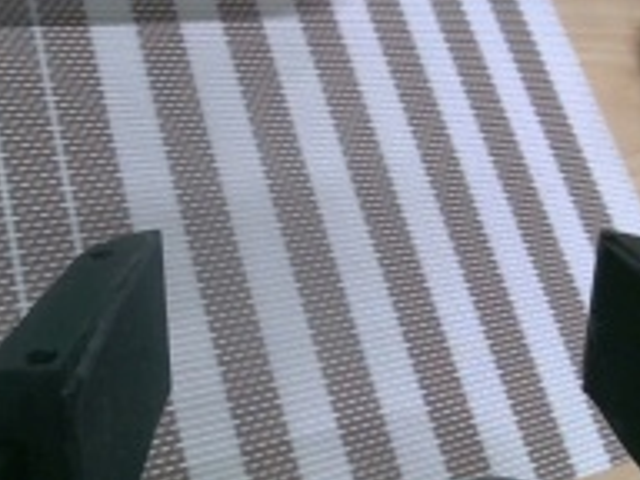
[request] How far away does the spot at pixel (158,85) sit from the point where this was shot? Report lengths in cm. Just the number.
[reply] 17.4
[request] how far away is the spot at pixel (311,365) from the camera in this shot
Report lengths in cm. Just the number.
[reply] 16.2
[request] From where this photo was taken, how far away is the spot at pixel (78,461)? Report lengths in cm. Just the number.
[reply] 6.8
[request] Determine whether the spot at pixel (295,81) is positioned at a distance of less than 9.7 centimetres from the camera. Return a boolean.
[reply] False
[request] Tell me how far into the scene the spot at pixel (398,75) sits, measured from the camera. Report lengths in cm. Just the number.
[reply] 20.3
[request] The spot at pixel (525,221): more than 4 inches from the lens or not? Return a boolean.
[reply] True
